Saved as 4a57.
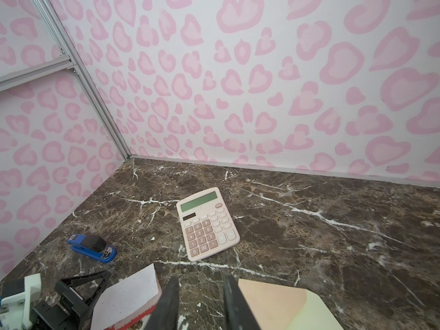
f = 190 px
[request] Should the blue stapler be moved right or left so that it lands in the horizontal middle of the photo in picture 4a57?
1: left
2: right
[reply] 2
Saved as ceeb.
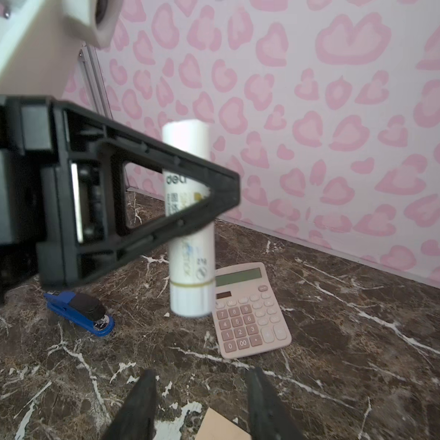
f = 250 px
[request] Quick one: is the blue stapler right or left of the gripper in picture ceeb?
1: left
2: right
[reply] 1
